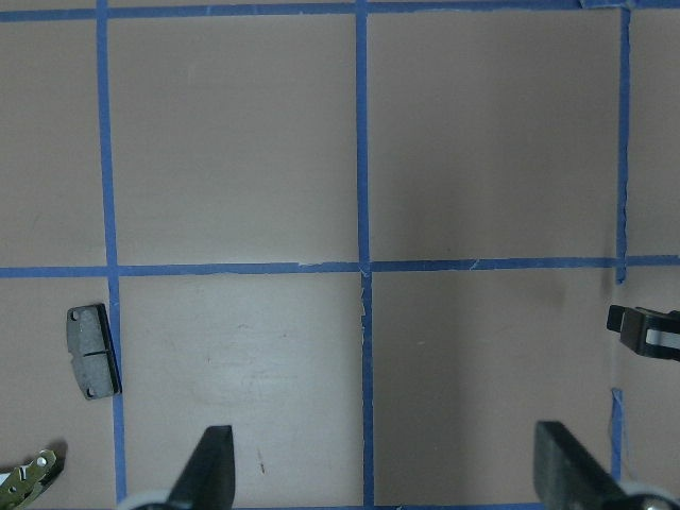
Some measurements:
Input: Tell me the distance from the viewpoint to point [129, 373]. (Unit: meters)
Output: Estimated at 0.476 m.
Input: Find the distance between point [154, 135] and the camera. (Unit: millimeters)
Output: Roughly 462 mm.
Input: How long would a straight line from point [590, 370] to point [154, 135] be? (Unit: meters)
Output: The distance is about 0.471 m.
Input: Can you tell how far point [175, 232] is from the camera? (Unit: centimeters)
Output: The depth is 46.7 cm.
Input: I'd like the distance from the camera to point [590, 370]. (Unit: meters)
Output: Roughly 0.474 m from the viewpoint.
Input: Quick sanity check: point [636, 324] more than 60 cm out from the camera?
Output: no
